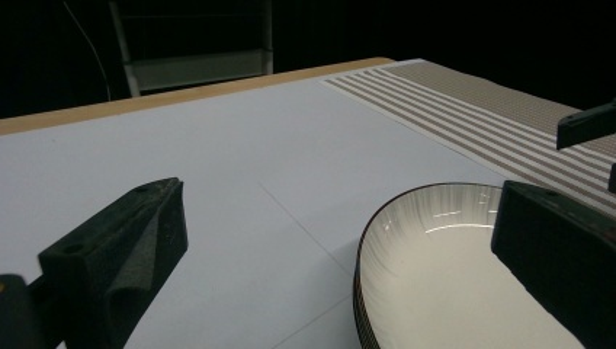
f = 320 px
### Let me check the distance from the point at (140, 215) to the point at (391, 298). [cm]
16 cm

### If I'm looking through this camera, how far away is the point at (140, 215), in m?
0.07 m

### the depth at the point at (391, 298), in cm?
19 cm

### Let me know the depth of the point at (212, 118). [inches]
16 in

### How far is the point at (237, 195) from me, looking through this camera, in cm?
28 cm

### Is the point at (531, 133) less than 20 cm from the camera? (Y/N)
N

